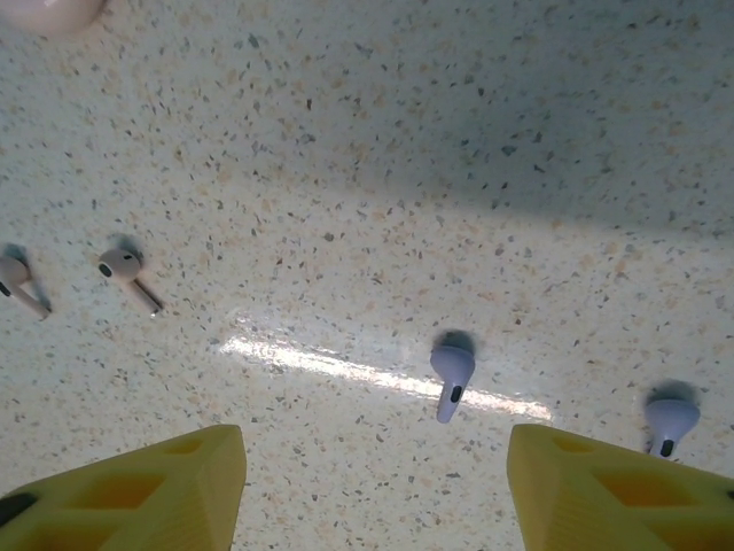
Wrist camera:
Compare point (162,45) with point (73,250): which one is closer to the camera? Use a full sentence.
Depth-wise, of point (162,45) and point (73,250), the nearer is point (162,45).

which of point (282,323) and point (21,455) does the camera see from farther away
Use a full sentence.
Of point (282,323) and point (21,455), the one sitting further away is point (21,455).

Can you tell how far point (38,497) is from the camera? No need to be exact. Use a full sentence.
The camera is separated from point (38,497) by 6 cm.

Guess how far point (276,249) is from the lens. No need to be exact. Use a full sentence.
Measured from the camera, point (276,249) is 18 cm away.

